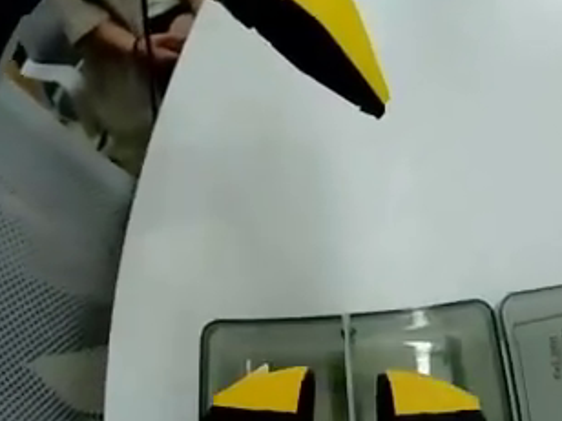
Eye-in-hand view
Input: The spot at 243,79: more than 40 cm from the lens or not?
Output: no
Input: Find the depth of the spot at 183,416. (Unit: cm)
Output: approximately 17.1 cm
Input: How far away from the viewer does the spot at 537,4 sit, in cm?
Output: approximately 31.2 cm
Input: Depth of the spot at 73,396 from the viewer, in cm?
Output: approximately 19.1 cm
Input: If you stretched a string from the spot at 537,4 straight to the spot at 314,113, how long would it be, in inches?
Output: approximately 11.9 in
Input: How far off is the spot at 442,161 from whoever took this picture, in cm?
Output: approximately 22.3 cm
